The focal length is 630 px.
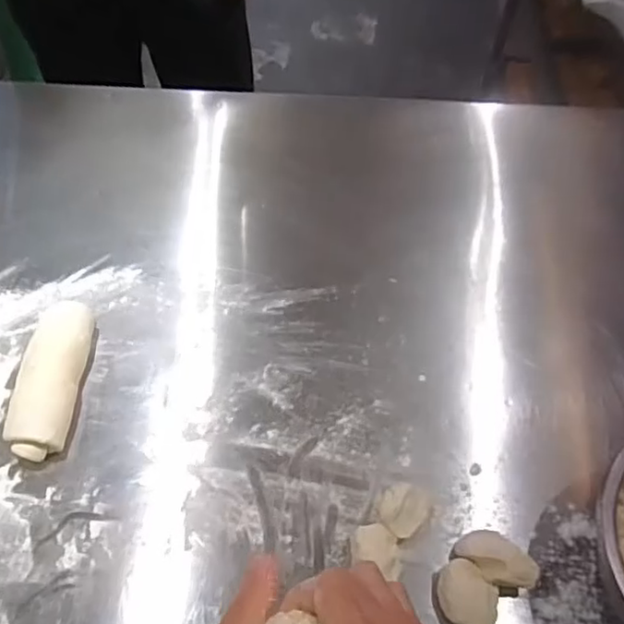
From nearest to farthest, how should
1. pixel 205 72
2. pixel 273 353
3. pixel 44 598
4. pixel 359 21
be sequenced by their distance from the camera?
pixel 44 598, pixel 273 353, pixel 205 72, pixel 359 21

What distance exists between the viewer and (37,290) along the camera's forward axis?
611 millimetres

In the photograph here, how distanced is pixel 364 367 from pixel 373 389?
24 mm

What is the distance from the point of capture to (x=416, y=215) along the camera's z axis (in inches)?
69.54

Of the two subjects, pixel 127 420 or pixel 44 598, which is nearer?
pixel 44 598

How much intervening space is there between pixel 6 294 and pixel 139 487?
9.82 inches

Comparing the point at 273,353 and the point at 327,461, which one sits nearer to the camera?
the point at 327,461

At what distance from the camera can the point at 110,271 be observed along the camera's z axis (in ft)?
2.071

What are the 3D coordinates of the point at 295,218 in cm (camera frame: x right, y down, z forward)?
(-4.8, -27.6, 186.7)

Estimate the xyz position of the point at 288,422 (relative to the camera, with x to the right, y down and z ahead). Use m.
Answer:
(-0.021, 0.097, 0.546)

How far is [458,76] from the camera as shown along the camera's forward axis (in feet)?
6.914

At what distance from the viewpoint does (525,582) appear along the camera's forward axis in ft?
1.473

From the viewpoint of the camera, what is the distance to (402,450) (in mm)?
533

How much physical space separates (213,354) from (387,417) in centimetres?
16.7

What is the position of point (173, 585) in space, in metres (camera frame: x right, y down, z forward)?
(-0.102, 0.201, 0.452)

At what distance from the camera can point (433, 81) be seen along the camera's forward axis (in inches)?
83.12

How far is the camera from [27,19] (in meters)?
1.113

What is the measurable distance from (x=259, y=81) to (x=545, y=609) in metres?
2.047

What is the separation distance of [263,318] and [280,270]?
1331 mm

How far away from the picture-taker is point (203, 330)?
1.948ft

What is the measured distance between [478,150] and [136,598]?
4.804 feet

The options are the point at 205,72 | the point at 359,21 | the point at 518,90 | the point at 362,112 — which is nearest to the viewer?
the point at 205,72

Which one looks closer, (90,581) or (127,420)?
(90,581)
